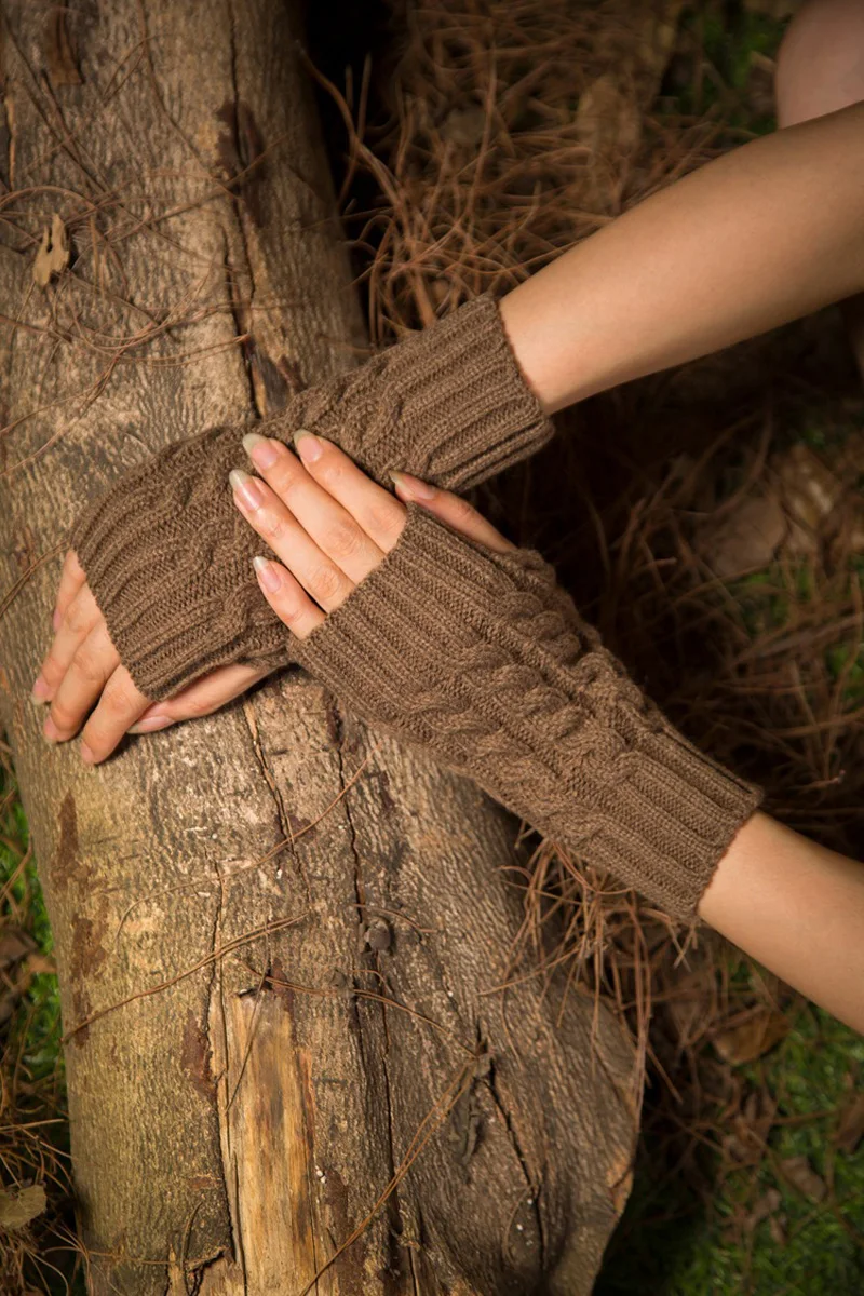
The actual distance between the point at (667, 811) and the brown knitted fingerless glove @ (210, 547) is close to 8.1 inches.
Of the point at (220, 659) and the point at (346, 0), the one with the larger depth is the point at (346, 0).
From the point at (346, 0) to the point at (220, 659) it is 15.4 inches.
